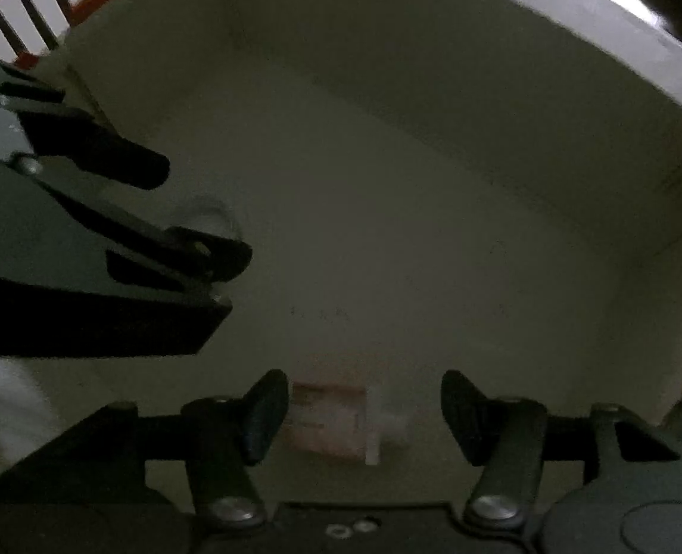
(1) depth of pixel x=341, y=402
Solution: 14 cm.
(2) depth of pixel x=575, y=400
Solution: 18 cm.
(3) depth of pixel x=314, y=354
Solution: 21 cm.
